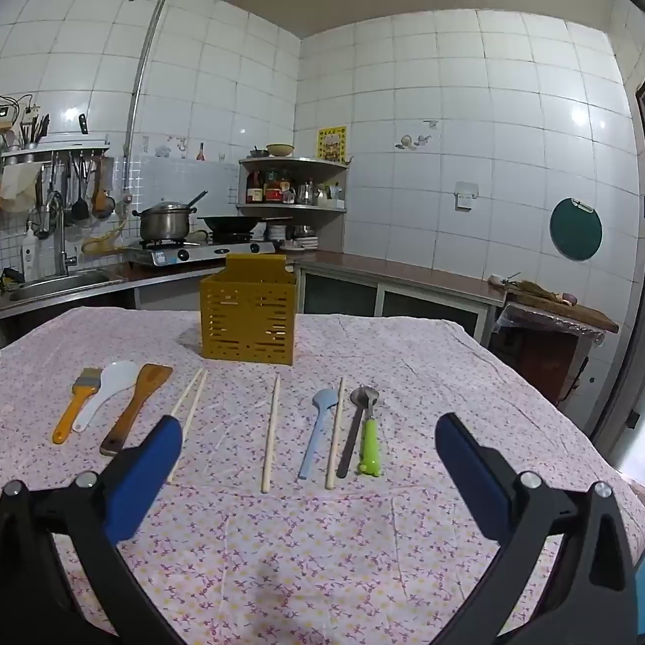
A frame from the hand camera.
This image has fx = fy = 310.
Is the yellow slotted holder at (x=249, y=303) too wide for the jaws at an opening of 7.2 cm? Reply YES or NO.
YES
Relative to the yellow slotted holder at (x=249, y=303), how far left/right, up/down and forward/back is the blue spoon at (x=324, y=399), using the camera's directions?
11.1 cm right, 13.1 cm down, 7.3 cm back
